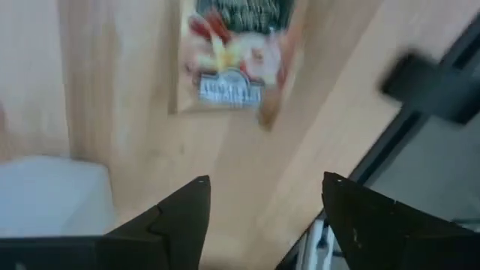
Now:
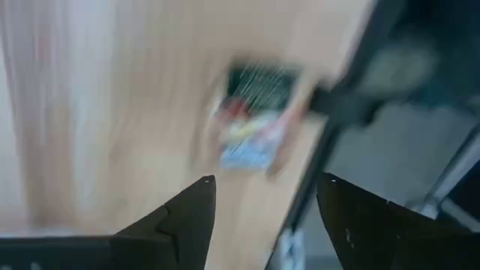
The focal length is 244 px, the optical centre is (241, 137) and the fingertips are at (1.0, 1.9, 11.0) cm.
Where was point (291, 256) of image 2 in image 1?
[322, 246]
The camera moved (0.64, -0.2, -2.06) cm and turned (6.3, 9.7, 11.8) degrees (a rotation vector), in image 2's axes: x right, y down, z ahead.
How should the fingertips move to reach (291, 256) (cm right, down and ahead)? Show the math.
Match in image 1: (322, 246)
Lens distortion: small
Without the rotation = (322, 246) rotated by (-6.3, -9.7, -11.8) degrees = (304, 258)
Disparity in x = 304 - 291 = 13 px
Pixels from centre = 304 - 241 = 63 px
Depth = (focal length * move right - pixels from centre * move ahead) / disparity = (244 * 0.64 - 63 * (-2.06)) / 13 = (156.16 - (-129.78)) / 13 = 285.94 / 13 = 22.0 cm
Right of the camera: about 4.5 cm
Down from the camera: about 10.9 cm
Offset = (right, down, depth) - fingertips = (4.5, 10.9, 22.0) - (1.0, 1.9, 11.0) = (3.5, 9.0, 11.0) cm
Between the fingers? no
